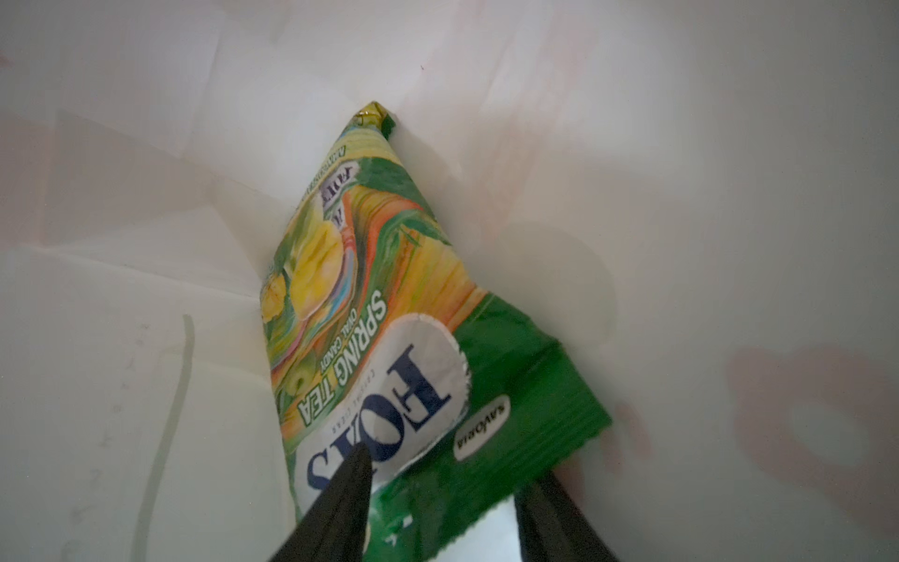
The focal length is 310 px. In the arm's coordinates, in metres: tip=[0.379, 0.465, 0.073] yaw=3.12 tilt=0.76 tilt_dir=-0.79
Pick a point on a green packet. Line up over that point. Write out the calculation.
Green packet: at (413, 366)
Going straight down, the gripper lands at: (439, 458)
Error right in the picture ≈ -0.007 m
Error up in the picture ≈ 0.026 m
Picture right, in the arm's axes = (cos(yaw), sin(yaw)) = (cos(3.12), sin(3.12)) = (-1.000, 0.022)
Picture up, in the arm's axes = (-sin(yaw), cos(yaw)) = (-0.022, -1.000)
Move = error right × picture right + error up × picture up = -0.007 × (-1.000, 0.022) + 0.026 × (-0.022, -1.000) = (0.006, -0.026) m
Target = tip + move = (0.379, 0.465) + (0.006, -0.026) = (0.385, 0.439) m
Distance to move = √(0.006² + (-0.026)²) = 0.027 m
Already lined up (within 0.02 m)? 0.027 ≥ 0.02, so no
